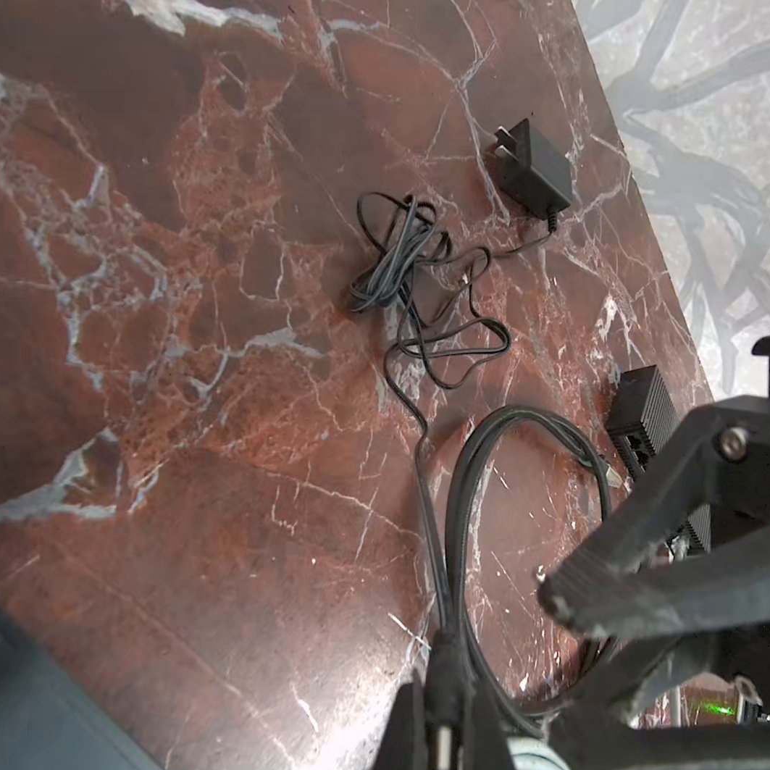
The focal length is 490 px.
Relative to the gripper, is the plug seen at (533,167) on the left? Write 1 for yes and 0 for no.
0
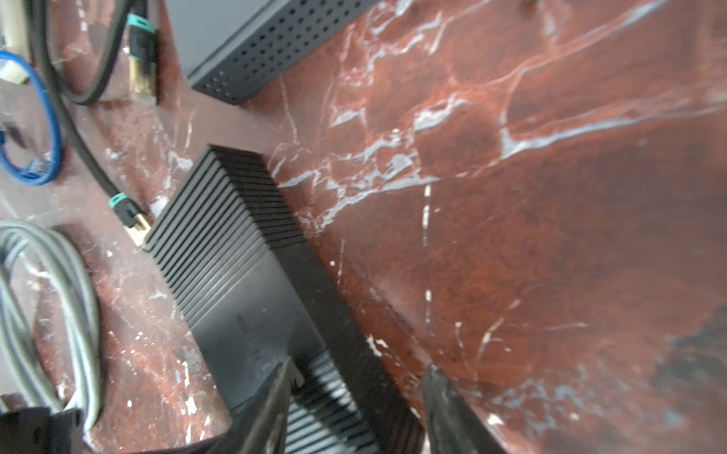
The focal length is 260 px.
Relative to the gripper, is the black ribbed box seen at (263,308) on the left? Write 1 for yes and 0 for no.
1
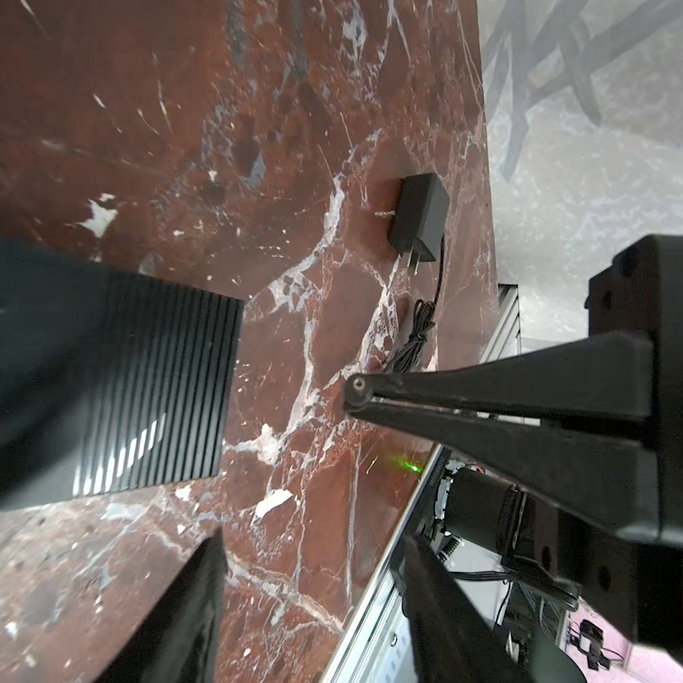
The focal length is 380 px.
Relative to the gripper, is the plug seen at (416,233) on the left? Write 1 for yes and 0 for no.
0
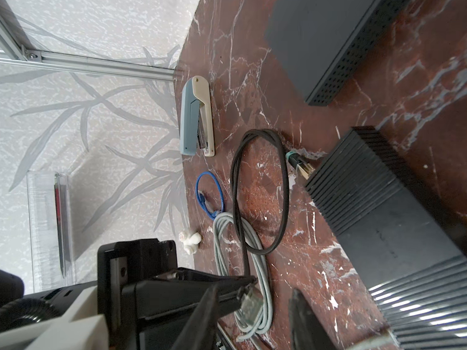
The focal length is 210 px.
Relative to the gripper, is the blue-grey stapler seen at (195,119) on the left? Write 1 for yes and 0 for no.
1
